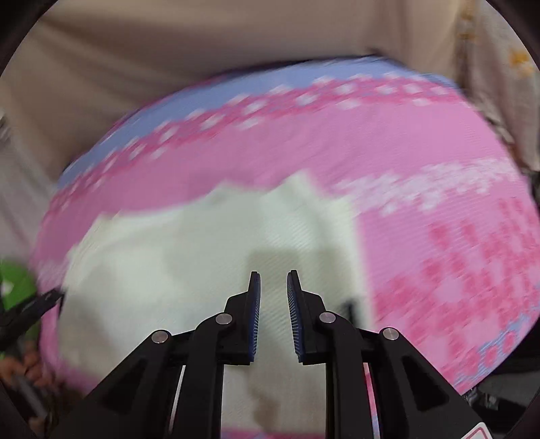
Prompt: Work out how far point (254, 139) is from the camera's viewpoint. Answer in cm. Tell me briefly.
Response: The z-distance from the camera to point (254, 139) is 31.2 centimeters.

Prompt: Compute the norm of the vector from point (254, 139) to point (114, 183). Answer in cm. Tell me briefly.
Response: The segment joining point (254, 139) and point (114, 183) has a length of 31.5 centimeters.

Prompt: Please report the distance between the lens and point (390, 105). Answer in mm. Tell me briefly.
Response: In this image, the depth of point (390, 105) is roughly 309 millimeters.

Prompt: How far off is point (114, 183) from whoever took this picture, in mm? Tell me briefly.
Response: Looking through the camera, point (114, 183) is about 348 millimeters away.

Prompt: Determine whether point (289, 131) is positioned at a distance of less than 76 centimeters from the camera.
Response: yes

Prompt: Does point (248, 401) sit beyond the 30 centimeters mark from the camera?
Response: no

